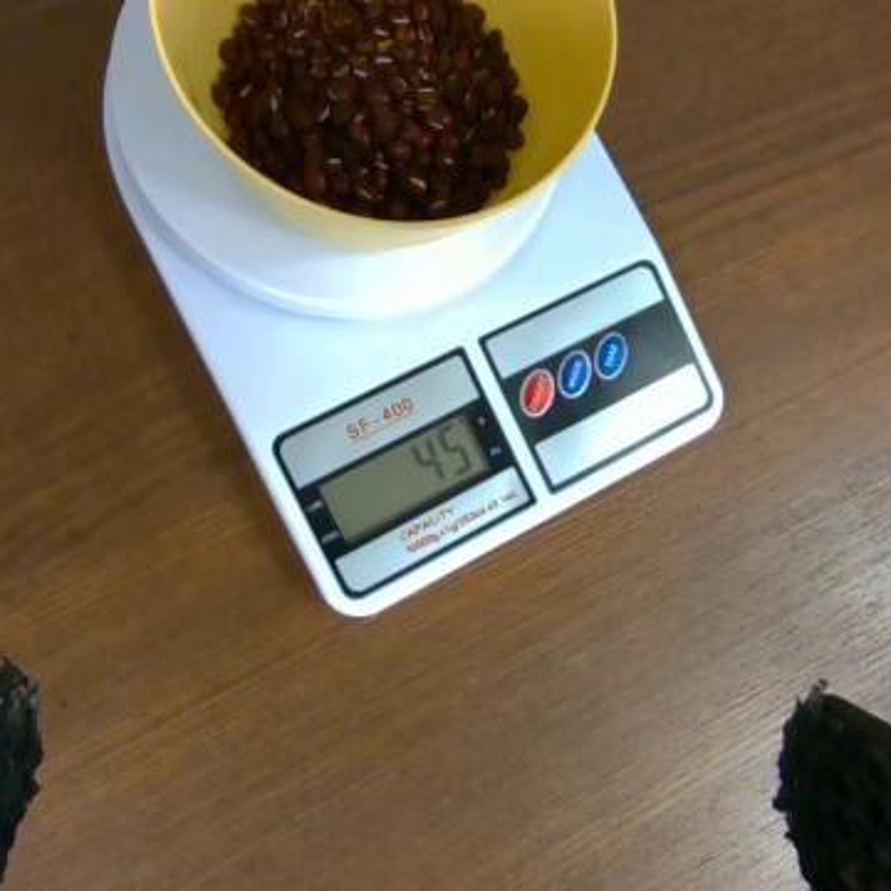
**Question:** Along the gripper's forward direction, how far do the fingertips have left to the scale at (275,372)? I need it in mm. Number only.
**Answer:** 160

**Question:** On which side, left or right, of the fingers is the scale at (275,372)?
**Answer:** left

